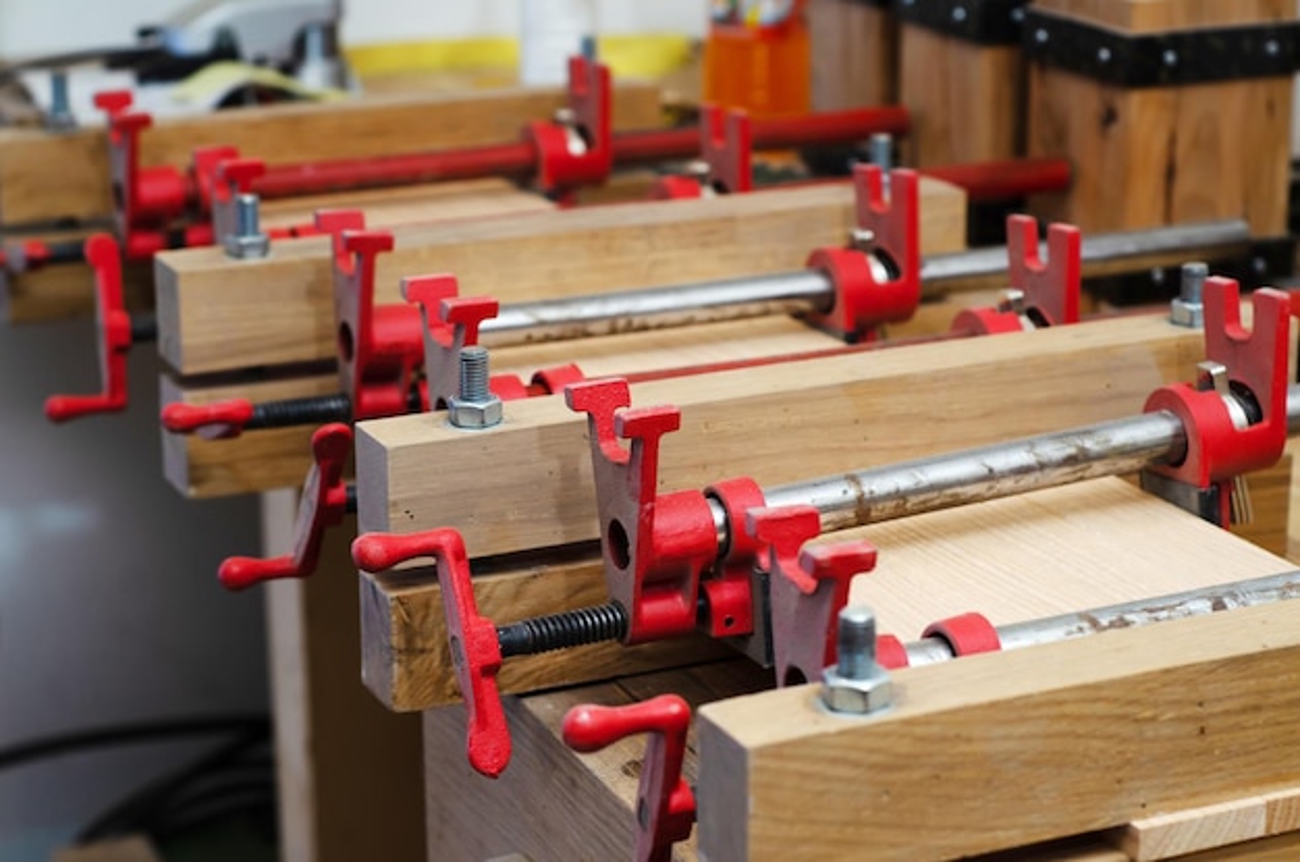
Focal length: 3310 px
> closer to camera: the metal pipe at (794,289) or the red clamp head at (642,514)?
the red clamp head
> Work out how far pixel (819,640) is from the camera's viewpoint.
5.3 ft
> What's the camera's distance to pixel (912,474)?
5.9 ft
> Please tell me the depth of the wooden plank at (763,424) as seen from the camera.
6.2 ft
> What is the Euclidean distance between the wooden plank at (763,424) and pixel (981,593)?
0.6 ft
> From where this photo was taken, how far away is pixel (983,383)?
6.4 ft
